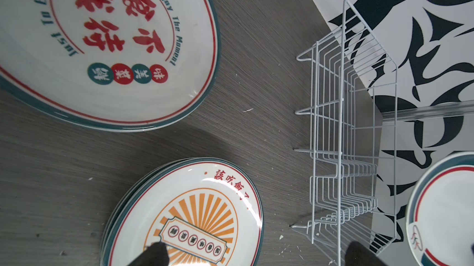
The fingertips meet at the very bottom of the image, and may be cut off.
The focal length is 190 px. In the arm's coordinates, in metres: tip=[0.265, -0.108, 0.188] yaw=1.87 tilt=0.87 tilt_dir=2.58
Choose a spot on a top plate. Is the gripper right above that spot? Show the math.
Top plate: pixel (461, 202)
Going straight down, the gripper lands at: (168, 206)
Error right in the picture: about 0.343 m
Error up in the picture: about -0.016 m, ignoring height (the point only appears above the landing spot because of the viewpoint)
Picture right, in the arm's axes = (cos(yaw), sin(yaw)) = (cos(1.87), sin(1.87)) = (-0.295, 0.956)
Picture up, in the arm's axes = (-sin(yaw), cos(yaw)) = (-0.956, -0.295)
Move = error right * picture right + error up * picture up = 0.343 * (-0.295, 0.956) + (-0.016) * (-0.956, -0.295) = (-0.086, 0.333) m
New position = tip + move = (0.265, -0.108) + (-0.086, 0.333) = (0.179, 0.225) m
Length of the move = sqrt((-0.086)^2 + 0.333^2) = 0.344 m
Lined up (within 0.02 m)? 0.344 >= 0.02, so no
